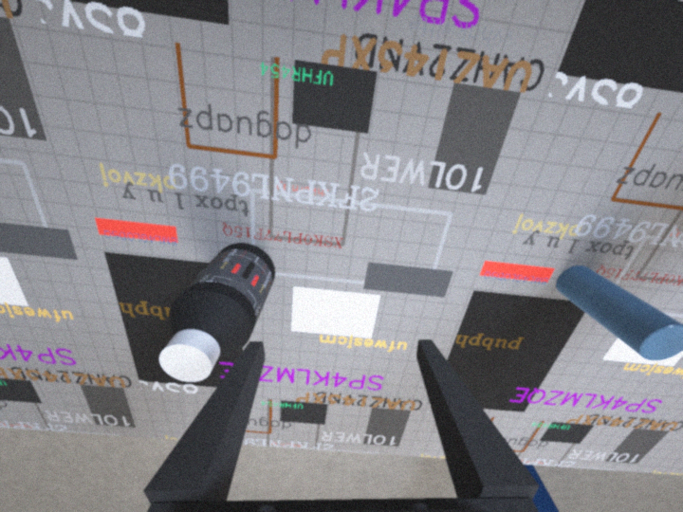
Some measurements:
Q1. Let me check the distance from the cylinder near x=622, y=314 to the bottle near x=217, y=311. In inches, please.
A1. Around 12 in, point to point.

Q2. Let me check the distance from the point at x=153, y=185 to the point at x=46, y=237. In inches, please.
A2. Around 5 in, point to point.

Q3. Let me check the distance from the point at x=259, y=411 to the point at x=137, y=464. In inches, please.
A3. Around 89 in, point to point.

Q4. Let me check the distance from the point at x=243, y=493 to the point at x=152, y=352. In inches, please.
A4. Around 93 in, point to point.

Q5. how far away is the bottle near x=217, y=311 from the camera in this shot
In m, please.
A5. It's roughly 0.18 m from the lens.

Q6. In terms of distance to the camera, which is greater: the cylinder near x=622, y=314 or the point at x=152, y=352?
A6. The point at x=152, y=352 is more distant.

